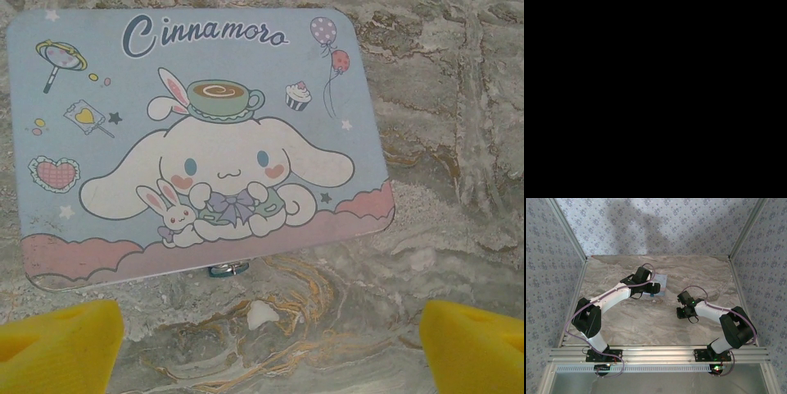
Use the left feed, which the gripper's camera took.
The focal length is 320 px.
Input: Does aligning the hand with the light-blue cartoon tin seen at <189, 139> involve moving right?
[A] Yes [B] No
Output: [B]
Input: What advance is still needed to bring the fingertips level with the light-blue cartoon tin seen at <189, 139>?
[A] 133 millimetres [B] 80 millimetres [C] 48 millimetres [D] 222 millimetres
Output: [B]
